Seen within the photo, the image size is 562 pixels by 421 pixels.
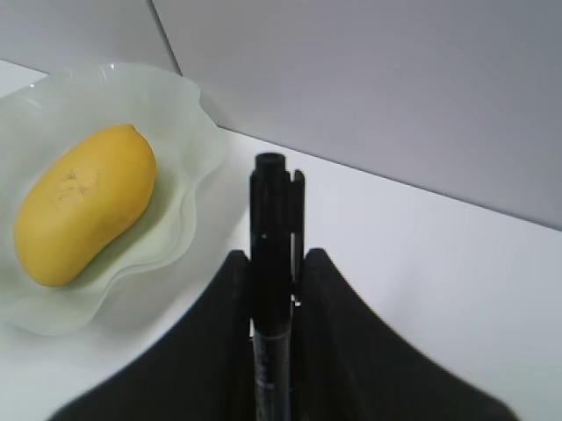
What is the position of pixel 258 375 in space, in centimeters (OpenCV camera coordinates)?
(-0.7, 5.1, 12.1)

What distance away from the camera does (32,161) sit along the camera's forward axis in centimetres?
36.2

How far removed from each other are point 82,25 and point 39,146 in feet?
0.347

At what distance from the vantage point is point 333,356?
7.3 centimetres

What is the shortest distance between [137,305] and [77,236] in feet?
0.199

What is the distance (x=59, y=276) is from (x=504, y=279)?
0.284 meters

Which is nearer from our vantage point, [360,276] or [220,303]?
[220,303]

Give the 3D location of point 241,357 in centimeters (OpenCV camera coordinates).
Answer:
(-0.9, 3.6, 9.7)

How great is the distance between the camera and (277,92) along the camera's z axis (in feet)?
0.995

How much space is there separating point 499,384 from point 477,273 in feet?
0.214

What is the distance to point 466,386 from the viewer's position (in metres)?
0.063

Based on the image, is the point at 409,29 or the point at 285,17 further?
the point at 285,17

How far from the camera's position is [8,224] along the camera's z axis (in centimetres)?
33.7

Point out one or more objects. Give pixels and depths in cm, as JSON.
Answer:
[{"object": "black pen", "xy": [272, 263], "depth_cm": 10.7}]

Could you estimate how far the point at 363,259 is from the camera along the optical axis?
28.8 cm

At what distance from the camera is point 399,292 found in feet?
0.889

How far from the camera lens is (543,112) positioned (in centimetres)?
21.9

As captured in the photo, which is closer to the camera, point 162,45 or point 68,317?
point 68,317
